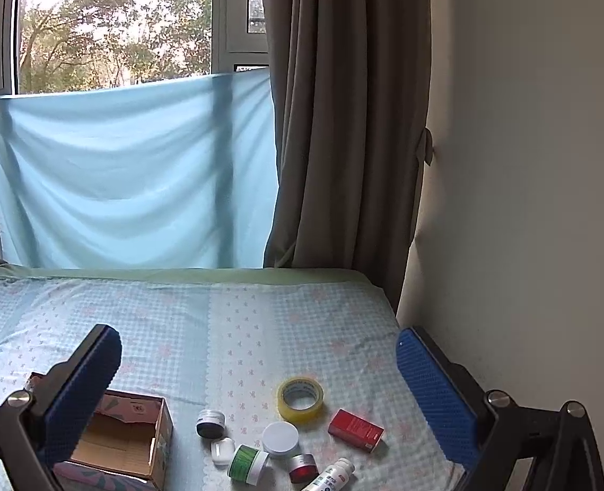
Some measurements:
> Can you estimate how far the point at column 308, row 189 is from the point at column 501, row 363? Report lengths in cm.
71.1 centimetres
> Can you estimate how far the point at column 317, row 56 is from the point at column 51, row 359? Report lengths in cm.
106.2 centimetres
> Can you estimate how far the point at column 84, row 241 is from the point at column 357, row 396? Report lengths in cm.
117.0 centimetres
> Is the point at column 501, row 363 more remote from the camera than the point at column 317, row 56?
no
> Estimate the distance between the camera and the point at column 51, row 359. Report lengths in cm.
60.1 centimetres
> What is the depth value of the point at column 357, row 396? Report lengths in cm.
65.0 centimetres
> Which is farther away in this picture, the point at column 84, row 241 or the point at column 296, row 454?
the point at column 84, row 241
